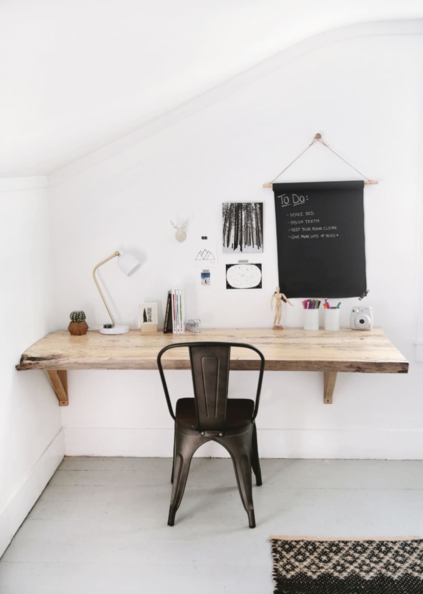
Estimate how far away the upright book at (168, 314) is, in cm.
302.3
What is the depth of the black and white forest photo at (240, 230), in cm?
305.1
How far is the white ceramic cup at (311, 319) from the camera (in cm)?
300.6
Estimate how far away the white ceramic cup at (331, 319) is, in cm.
299.4
